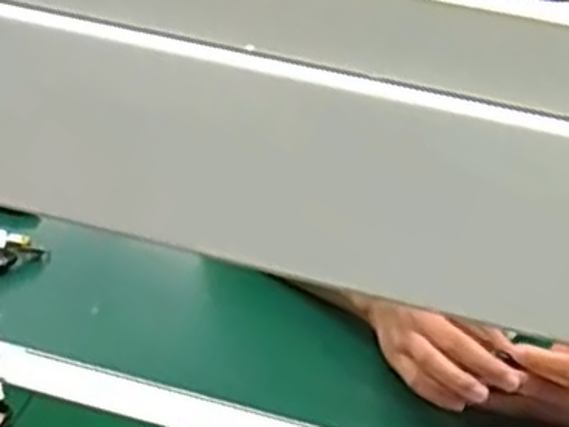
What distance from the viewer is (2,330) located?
2.517 ft

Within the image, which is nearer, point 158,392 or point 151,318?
point 158,392

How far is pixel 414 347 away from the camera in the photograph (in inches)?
29.27

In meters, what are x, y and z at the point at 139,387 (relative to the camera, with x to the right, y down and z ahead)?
(-0.108, 0.130, 0.731)

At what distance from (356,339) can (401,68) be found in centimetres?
68.8

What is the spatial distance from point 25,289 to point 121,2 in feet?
2.29

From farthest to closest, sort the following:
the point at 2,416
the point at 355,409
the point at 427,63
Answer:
the point at 355,409 > the point at 2,416 > the point at 427,63

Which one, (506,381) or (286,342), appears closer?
(506,381)

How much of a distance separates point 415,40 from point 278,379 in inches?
26.45

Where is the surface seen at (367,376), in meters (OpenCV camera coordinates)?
(0.068, 0.135, 0.822)

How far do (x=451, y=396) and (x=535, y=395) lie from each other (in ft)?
0.20

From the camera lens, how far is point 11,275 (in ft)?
2.78

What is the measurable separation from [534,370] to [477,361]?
4.9cm

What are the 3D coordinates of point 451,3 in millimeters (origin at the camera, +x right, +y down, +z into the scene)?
(28, -35, 168)

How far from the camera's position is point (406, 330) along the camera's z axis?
0.77m

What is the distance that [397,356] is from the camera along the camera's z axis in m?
0.77

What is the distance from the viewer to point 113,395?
724 millimetres

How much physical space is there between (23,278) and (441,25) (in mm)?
737

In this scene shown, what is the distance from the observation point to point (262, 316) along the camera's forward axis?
862mm

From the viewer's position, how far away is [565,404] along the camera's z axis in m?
0.74

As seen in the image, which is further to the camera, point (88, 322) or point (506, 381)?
point (88, 322)

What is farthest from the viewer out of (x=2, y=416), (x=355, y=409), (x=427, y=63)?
(x=355, y=409)

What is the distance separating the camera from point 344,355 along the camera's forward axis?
0.84m
